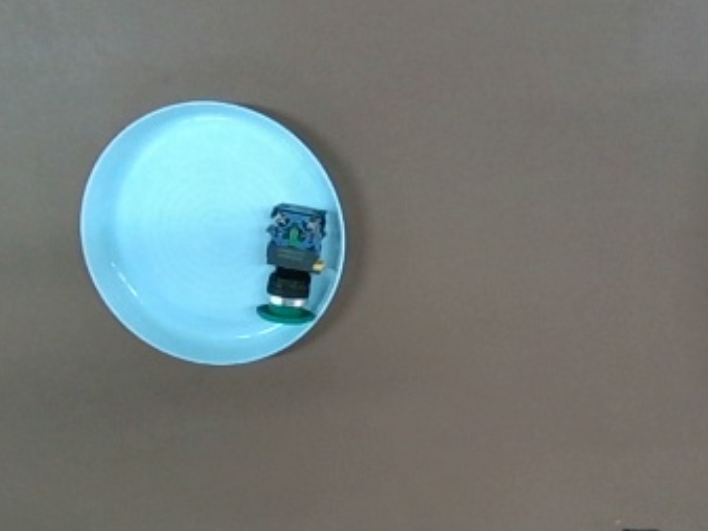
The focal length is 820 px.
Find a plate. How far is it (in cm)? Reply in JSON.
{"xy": [177, 229], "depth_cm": 57.2}
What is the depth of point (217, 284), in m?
0.578
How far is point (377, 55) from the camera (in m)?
0.544
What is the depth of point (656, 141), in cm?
54.4
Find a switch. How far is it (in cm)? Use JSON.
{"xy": [297, 255], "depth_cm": 54.2}
